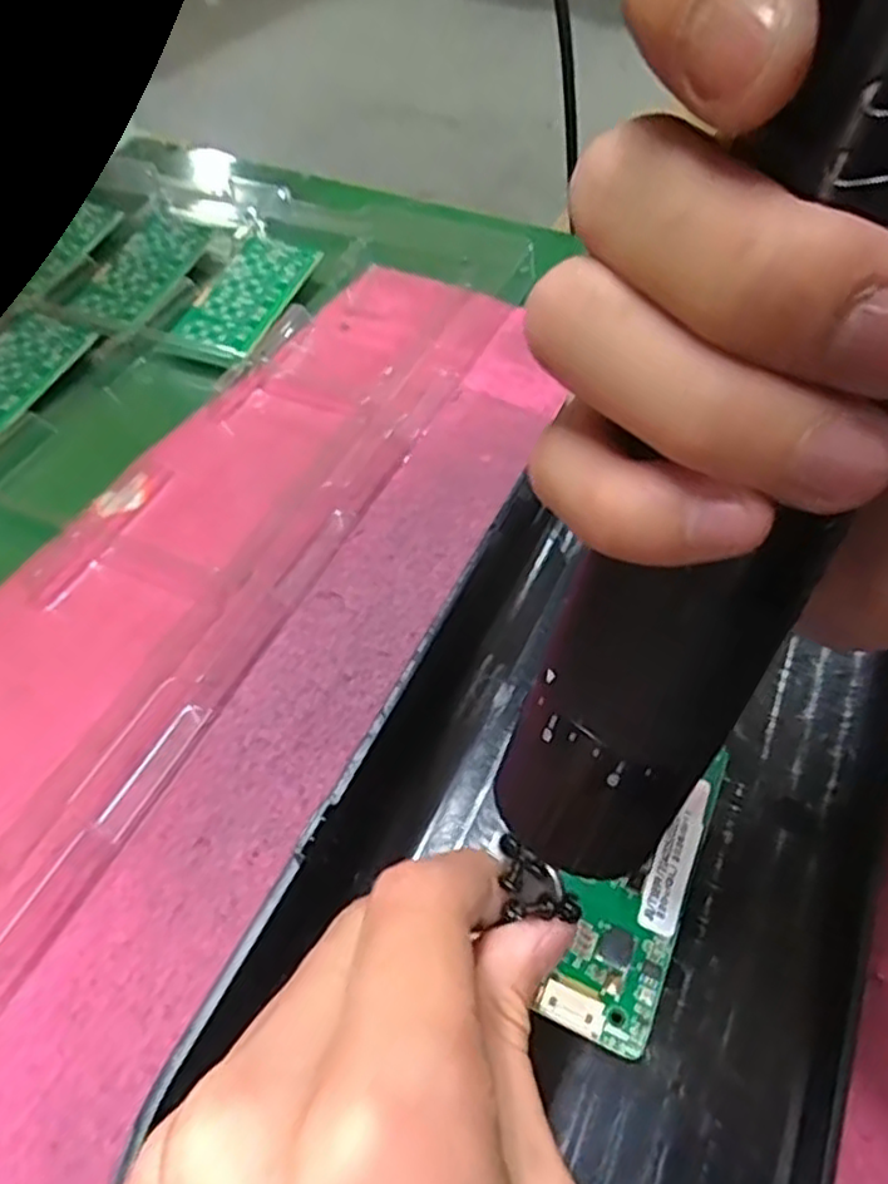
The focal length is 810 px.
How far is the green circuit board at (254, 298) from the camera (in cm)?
43.3
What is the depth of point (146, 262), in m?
0.453
